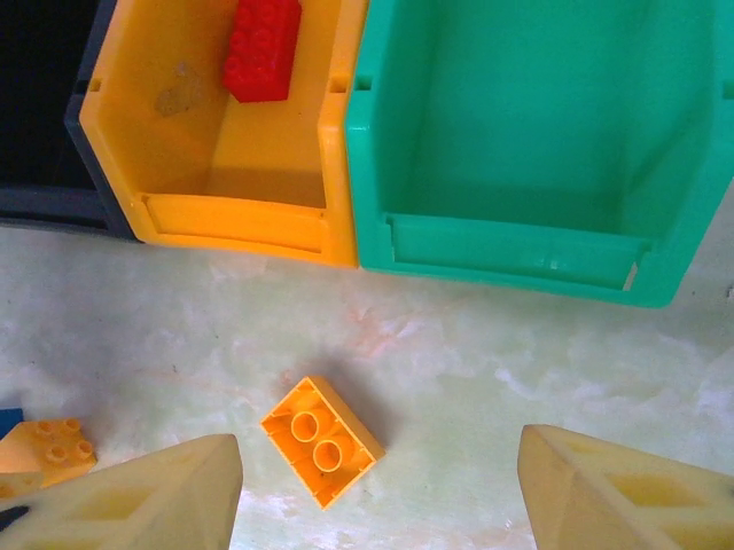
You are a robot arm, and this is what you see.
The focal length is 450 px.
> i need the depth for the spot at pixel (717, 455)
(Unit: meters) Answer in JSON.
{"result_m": 0.174}
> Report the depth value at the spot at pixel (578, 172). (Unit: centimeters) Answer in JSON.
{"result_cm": 20.8}
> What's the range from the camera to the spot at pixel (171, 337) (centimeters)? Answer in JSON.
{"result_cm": 24.9}
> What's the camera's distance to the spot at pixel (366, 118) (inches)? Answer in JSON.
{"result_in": 6.1}
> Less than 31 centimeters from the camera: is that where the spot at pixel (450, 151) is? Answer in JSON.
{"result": true}
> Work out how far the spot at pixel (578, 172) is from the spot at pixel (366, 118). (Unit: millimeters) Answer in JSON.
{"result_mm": 112}
